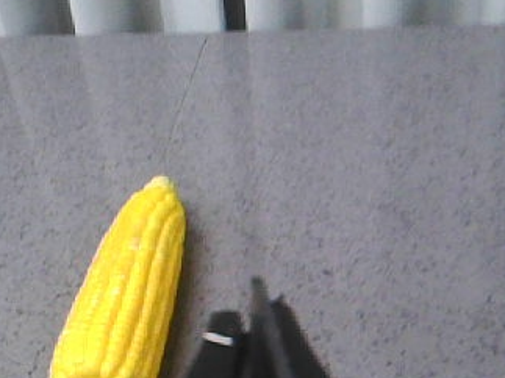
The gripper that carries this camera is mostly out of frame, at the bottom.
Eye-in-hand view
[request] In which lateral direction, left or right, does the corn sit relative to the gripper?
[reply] My answer: left.
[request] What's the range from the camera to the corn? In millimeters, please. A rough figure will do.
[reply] It's roughly 366 millimeters from the lens.
